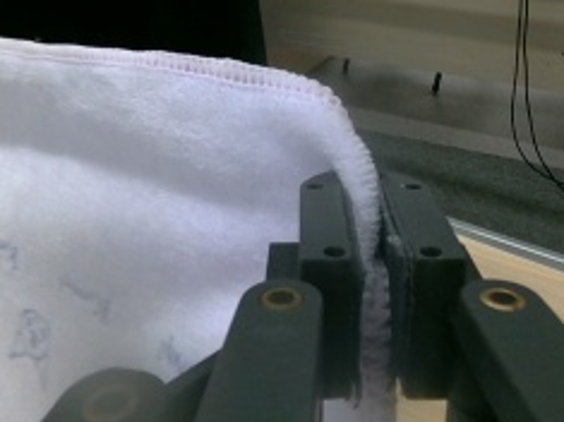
- farther from camera (the towel at pixel (70, 212) vs the point at (459, 140)): The point at (459, 140)
- farther from camera (the point at (440, 5) vs the point at (248, 205)): The point at (440, 5)
- farther from camera (the point at (212, 94) vs the point at (334, 372)): The point at (212, 94)
- farther from camera (the point at (207, 216) vs the point at (483, 418)): The point at (207, 216)
- distance between the towel at pixel (70, 212) and the point at (483, 418): 0.130 metres
- line length the point at (248, 205) to the point at (459, 140): 1.589 metres
